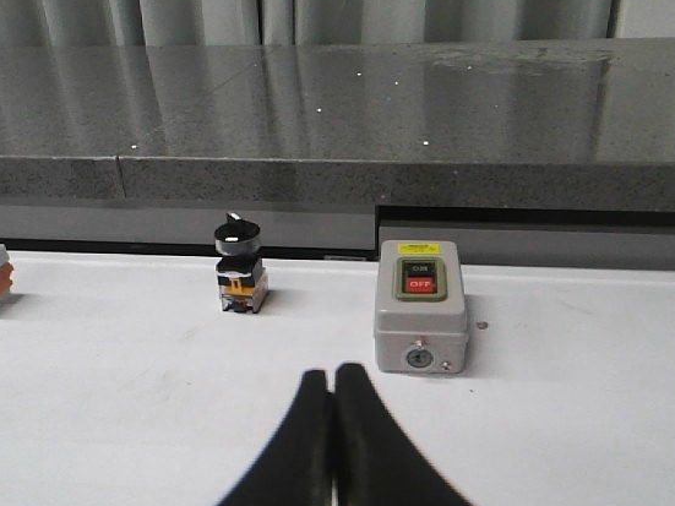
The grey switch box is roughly 5.5 cm across.
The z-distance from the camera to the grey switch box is 37.7 cm.
